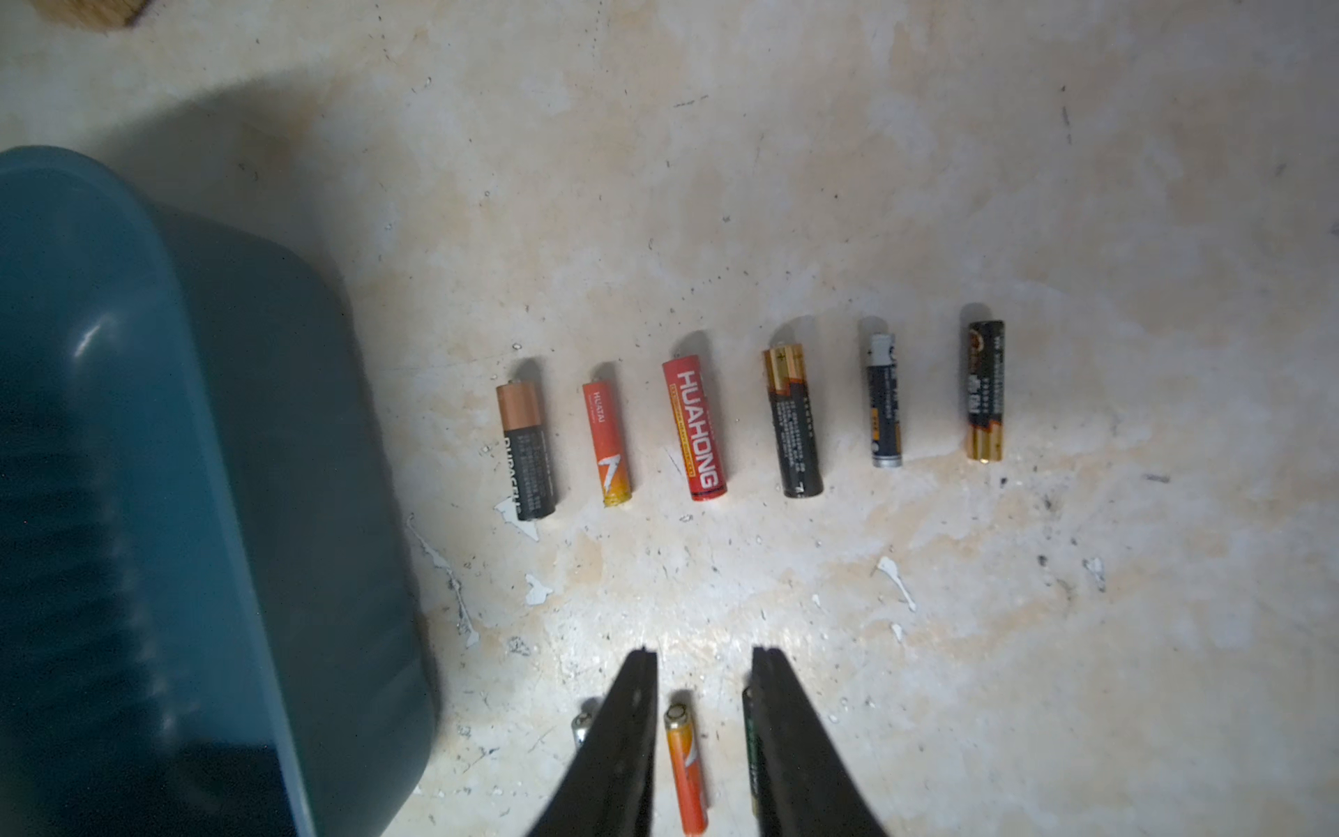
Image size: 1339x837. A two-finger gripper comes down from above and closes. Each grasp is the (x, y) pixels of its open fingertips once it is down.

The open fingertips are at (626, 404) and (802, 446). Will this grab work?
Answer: No

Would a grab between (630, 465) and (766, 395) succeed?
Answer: No

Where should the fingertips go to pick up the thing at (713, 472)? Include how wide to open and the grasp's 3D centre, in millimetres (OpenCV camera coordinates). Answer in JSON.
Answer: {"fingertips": [[650, 438], [743, 414]], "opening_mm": 35, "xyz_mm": [6, 5, 172]}

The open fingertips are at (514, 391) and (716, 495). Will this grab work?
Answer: No

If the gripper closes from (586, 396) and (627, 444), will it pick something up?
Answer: No

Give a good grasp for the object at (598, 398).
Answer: [[570, 450], [651, 435]]

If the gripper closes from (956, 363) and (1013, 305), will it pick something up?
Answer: No

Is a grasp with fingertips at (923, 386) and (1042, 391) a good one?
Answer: Yes

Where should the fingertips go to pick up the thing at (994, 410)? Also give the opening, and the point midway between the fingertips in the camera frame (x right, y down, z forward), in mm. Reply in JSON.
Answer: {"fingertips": [[918, 394], [1047, 384]], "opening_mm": 40, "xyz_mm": [101, -7, 158]}

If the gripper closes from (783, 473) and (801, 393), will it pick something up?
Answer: No

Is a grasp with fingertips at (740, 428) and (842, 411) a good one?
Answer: Yes

